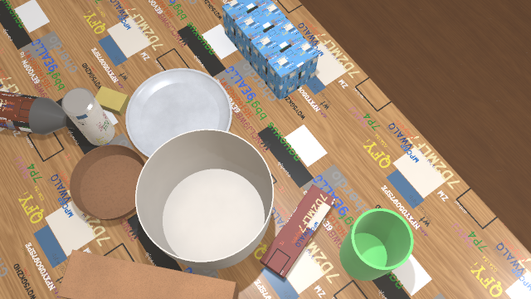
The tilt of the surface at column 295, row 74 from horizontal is 89 deg.
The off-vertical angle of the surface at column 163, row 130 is 90 deg.
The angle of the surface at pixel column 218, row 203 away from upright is 90 deg.
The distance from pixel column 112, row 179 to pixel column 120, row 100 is 15 cm.
